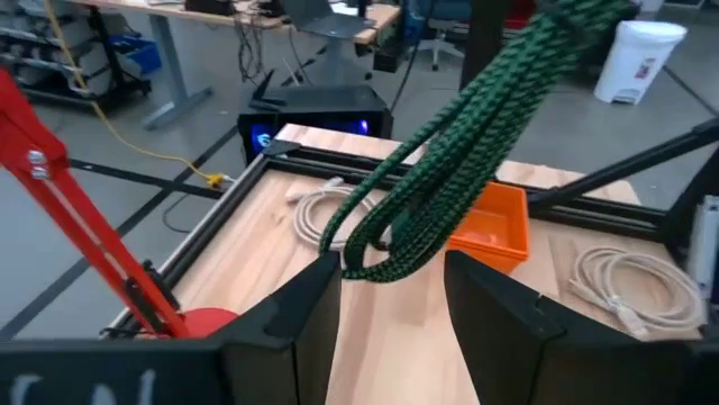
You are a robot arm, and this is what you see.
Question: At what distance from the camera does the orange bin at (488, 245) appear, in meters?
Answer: Approx. 0.495 m

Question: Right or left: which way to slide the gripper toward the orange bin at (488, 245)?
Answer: Right

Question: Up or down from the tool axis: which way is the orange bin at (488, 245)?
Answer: Down

